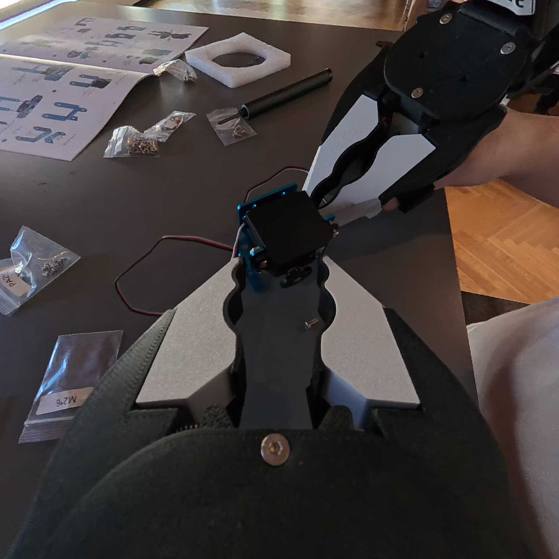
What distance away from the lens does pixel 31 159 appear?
264 mm

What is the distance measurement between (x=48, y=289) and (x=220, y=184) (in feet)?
0.541

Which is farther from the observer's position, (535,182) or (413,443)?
(535,182)

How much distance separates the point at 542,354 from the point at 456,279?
69 mm

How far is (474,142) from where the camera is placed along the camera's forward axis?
0.132 metres

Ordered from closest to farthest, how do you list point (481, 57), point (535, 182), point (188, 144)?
point (481, 57)
point (535, 182)
point (188, 144)

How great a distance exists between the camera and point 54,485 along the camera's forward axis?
0.162 ft

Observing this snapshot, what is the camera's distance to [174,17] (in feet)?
1.623

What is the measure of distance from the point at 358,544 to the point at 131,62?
56.0 centimetres

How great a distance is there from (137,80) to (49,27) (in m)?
0.341

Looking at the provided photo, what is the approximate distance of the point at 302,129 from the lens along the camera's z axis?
0.971 ft

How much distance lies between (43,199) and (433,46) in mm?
332

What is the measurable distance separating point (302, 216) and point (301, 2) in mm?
5642

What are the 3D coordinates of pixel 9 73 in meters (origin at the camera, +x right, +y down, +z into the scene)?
(-0.363, -0.279, 0.335)

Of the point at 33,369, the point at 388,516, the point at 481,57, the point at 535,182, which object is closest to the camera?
the point at 388,516

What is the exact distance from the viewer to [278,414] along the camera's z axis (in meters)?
0.145

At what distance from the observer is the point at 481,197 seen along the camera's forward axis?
171.8 centimetres

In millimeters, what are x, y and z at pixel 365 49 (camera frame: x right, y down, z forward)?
(151, -399, 419)

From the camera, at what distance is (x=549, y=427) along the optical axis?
11.7cm

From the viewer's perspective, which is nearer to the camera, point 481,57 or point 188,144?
point 481,57

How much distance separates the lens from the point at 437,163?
14.0 centimetres

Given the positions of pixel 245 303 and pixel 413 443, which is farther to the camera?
pixel 245 303

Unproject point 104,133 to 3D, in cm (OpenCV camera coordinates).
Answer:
(-20.5, -17.2, 29.0)
